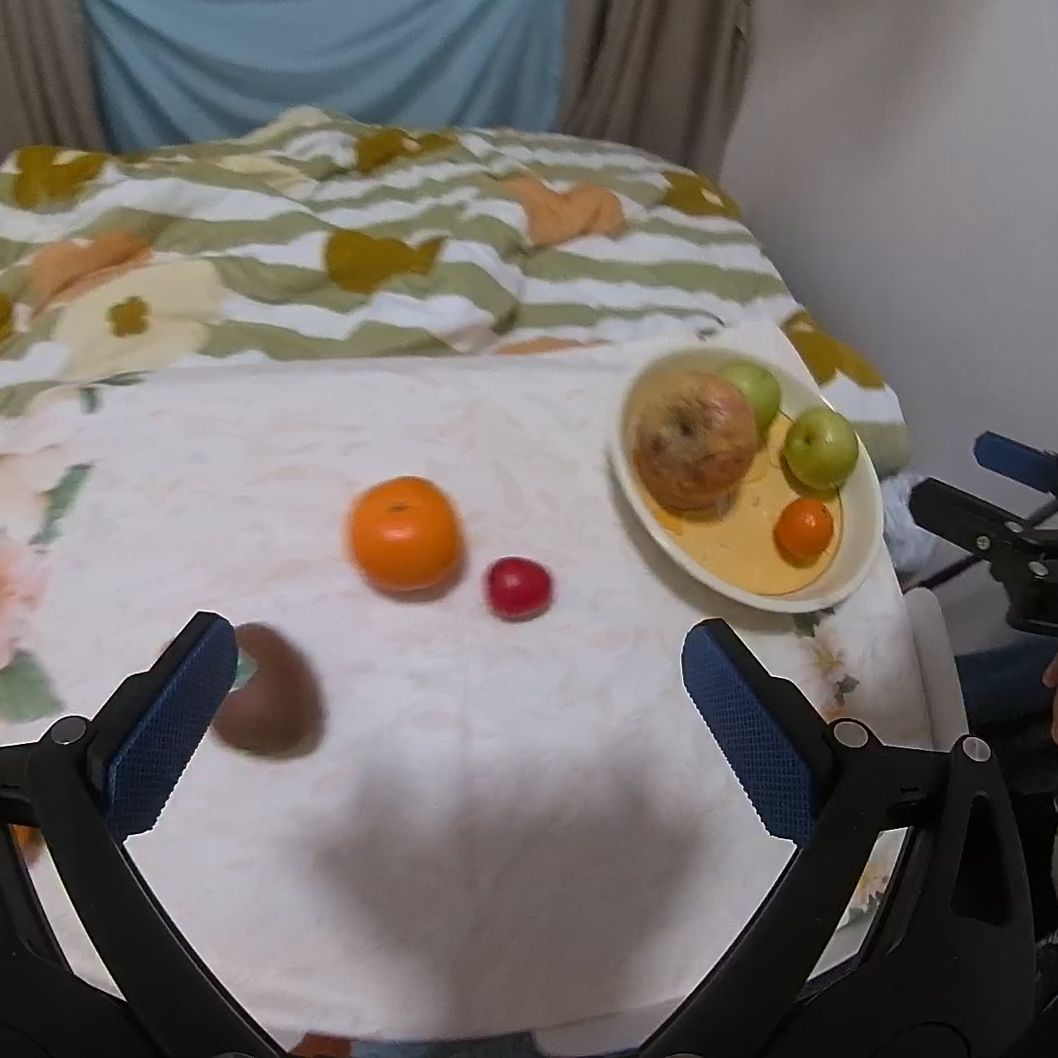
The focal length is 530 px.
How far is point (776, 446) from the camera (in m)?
0.326
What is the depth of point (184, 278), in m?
0.648
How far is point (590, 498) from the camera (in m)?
0.305
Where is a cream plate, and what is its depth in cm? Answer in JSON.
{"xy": [857, 544], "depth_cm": 26.5}
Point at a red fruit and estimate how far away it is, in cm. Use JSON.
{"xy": [518, 587], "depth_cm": 25.0}
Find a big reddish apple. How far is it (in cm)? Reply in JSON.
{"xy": [696, 441], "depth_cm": 25.8}
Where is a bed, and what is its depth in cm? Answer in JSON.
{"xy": [338, 287], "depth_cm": 68.6}
